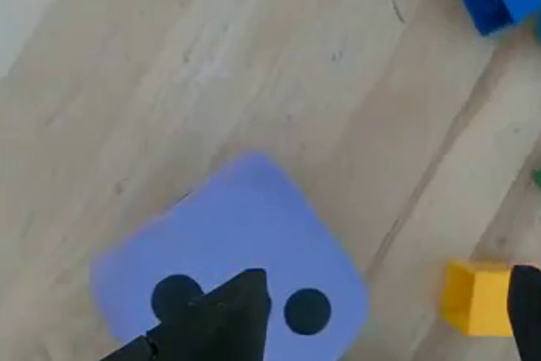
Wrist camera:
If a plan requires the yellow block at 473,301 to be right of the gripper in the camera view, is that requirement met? yes
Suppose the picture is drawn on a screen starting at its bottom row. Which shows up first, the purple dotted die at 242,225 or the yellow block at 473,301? the yellow block
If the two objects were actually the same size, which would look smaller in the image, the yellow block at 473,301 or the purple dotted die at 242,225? the yellow block
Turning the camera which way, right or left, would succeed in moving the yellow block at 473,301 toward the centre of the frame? right
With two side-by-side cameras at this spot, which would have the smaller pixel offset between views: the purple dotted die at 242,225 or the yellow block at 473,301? the yellow block
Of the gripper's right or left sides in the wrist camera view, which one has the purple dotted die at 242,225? left
